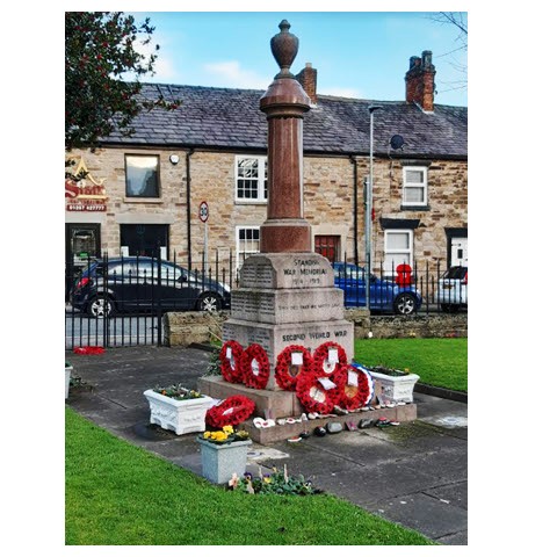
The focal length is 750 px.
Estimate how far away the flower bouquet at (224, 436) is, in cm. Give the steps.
Endpoints: (199, 440), (246, 431)
Actual span: about 38.1 cm
Span in pixels = sqrt((246 - 199)^2 + (440 - 431)^2) = 48 px
Distance from the camera = focal length * actual span / span in pixels = 750 * 38.1 / 48 = 595.3 cm
